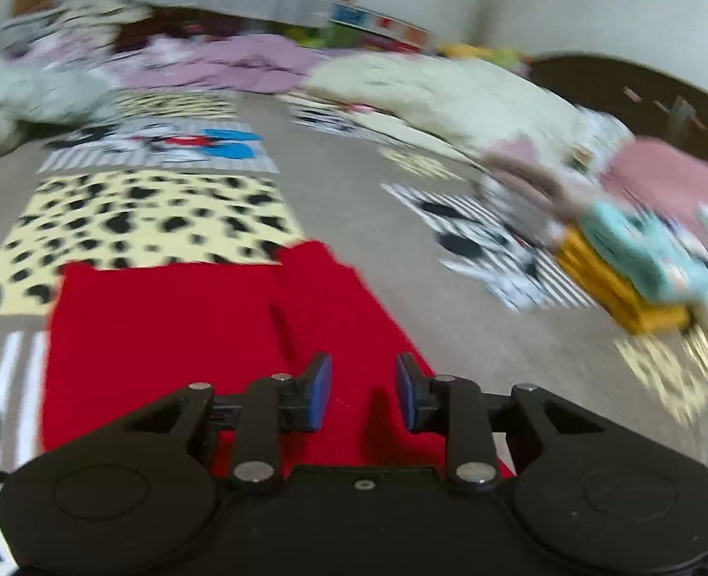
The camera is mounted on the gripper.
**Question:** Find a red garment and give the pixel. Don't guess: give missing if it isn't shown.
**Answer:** x=172, y=343

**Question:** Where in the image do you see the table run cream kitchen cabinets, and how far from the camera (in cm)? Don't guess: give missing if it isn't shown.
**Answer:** missing

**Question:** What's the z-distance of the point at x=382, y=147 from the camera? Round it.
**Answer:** 75 centimetres

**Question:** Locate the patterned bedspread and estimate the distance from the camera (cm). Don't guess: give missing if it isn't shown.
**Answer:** x=343, y=192, 48 centimetres

